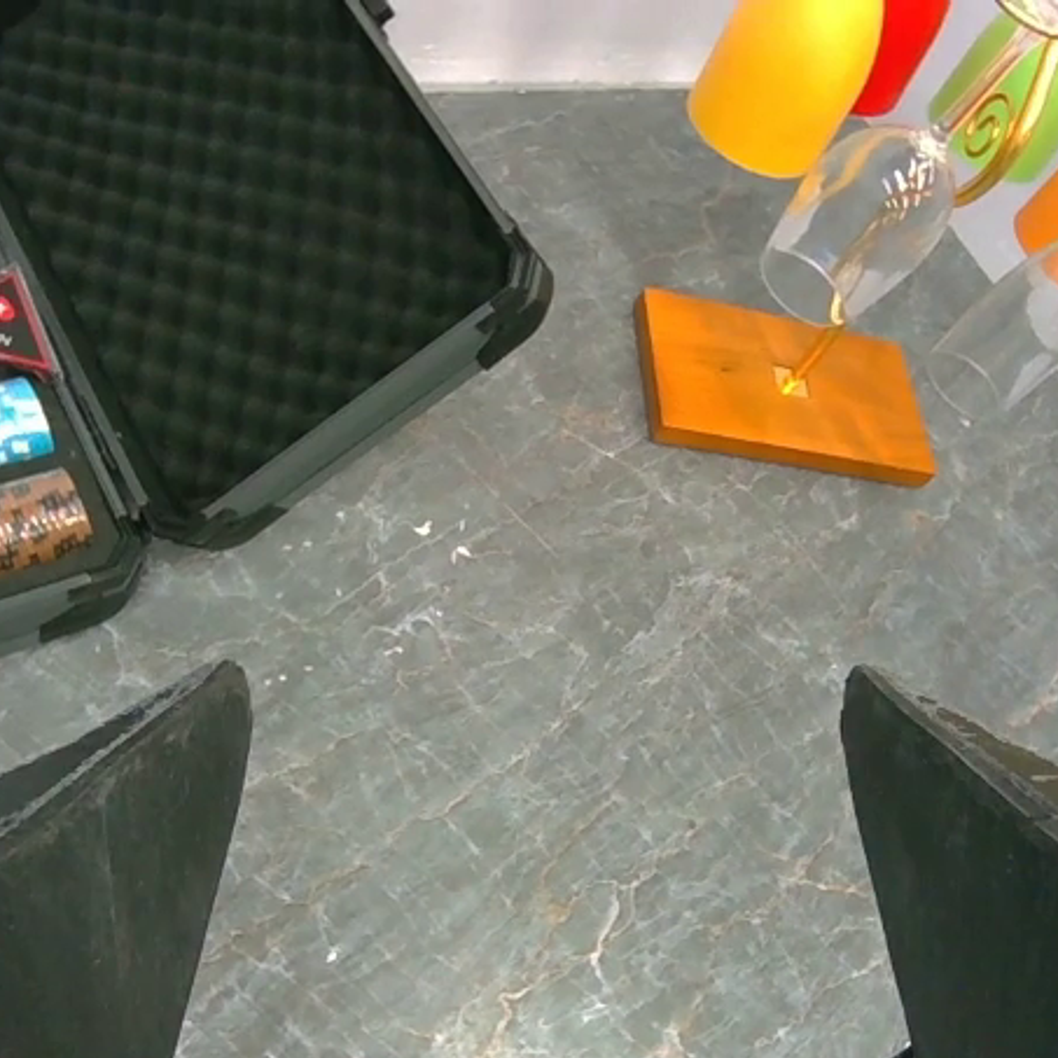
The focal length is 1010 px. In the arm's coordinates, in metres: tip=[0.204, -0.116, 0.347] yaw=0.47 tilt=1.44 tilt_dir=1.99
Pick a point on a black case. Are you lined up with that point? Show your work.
Black case: pixel (192, 150)
Spot straight below the gripper: (297, 1011)
Gap right in the image: about -0.110 m
Gap up in the image: about 0.371 m
Image right, in the arm's axes = (cos(yaw), sin(yaw)) = (cos(0.47), sin(0.47)) = (0.892, 0.453)
Image up, in the arm's axes = (-sin(yaw), cos(yaw)) = (-0.453, 0.892)
Move = gap right * image right + gap up * image up = -0.110 * (0.892, 0.453) + 0.371 * (-0.453, 0.892) = (-0.266, 0.281) m
Goal = tip + move = (0.204, -0.116) + (-0.266, 0.281) = (-0.062, 0.165) m
Distance to move = sqrt((-0.266)^2 + 0.281^2) = 0.387 m
Lined up (within 0.02 m)? 0.387 >= 0.02, so no
